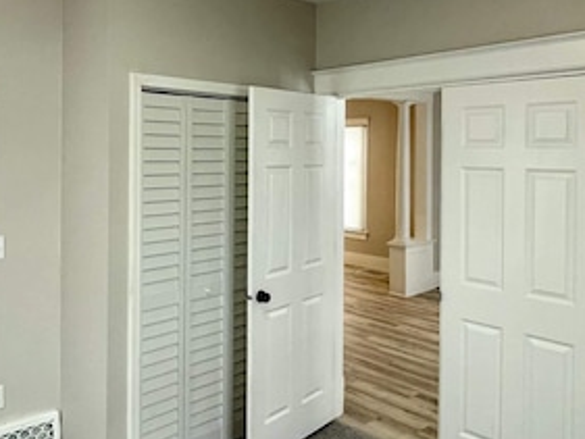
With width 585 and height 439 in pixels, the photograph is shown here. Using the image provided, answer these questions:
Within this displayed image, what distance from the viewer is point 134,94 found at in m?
2.47

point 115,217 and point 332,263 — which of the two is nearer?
point 115,217

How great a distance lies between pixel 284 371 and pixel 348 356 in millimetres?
1652

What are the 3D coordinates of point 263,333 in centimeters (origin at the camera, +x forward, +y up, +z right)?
(293, -56, -16)

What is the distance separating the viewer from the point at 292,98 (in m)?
2.97

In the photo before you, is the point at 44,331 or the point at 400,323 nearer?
the point at 44,331

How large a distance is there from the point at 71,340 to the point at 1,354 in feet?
1.05

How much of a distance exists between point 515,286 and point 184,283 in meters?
1.58

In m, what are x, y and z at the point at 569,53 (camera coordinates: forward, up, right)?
(2.33, 0.71, 1.15)

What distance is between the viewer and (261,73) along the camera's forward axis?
3.03 m

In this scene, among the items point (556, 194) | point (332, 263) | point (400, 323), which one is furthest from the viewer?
point (400, 323)

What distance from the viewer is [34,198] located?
2.73 metres

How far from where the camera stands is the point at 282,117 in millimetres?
2926

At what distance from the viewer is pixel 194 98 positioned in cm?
278

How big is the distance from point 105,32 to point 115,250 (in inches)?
38.6

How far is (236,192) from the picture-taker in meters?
3.05

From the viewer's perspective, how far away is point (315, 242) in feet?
10.6

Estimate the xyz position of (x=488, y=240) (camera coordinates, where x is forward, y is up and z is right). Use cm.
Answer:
(274, -8, 92)

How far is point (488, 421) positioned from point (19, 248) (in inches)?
94.6

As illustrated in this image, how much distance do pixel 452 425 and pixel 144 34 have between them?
2.44m

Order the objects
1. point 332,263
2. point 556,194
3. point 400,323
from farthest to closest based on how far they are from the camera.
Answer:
point 400,323 > point 332,263 > point 556,194

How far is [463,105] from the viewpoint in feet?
8.96
